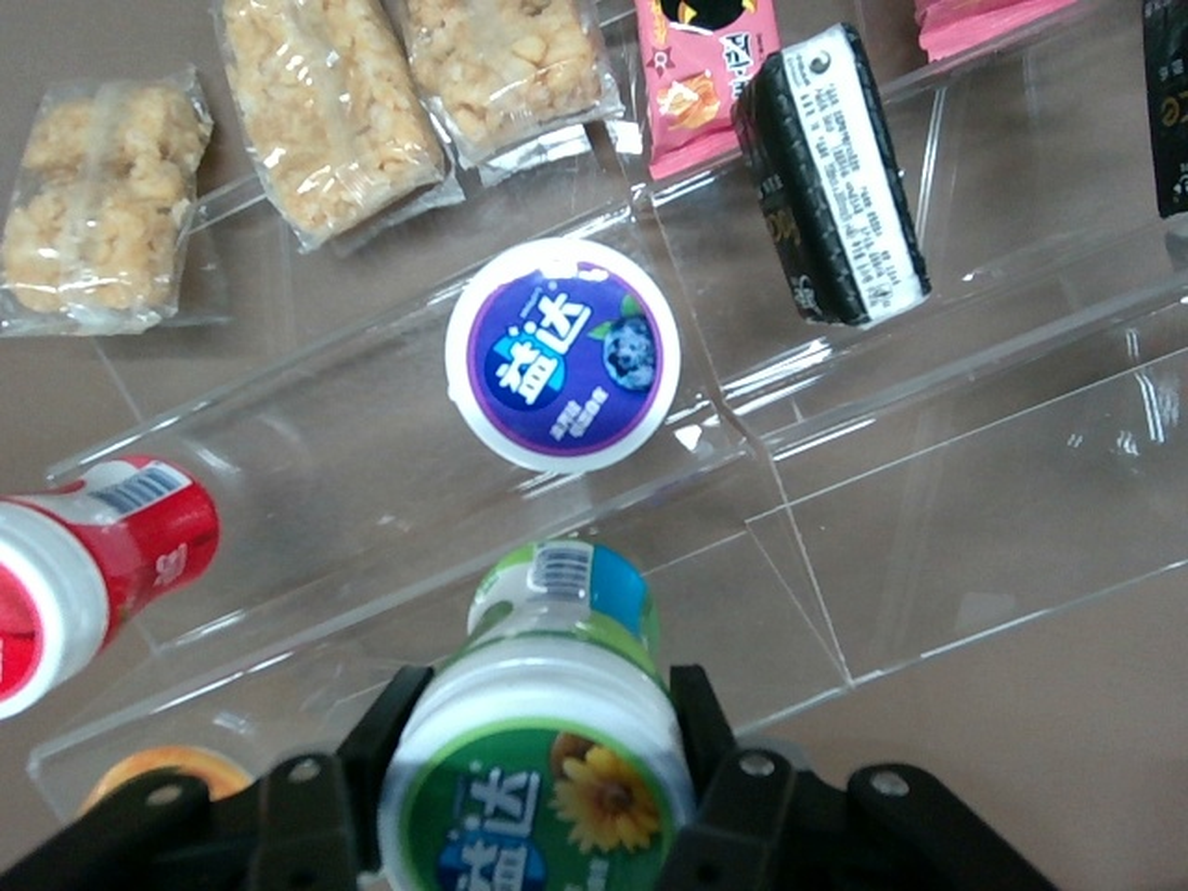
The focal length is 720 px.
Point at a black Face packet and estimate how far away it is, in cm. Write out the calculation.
Pixel: (810, 125)
Edges: (786, 48), (877, 321)
Size in pixels = √((877 - 786)² + (321 - 48)²) = 288 px
True size ≈ 7.3 cm
Distance from the camera = focal length · true size / size in pixels = 720 · 7.3 / 288 = 18.2 cm
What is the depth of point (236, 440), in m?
0.339
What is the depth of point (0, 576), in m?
0.173
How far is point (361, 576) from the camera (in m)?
0.351
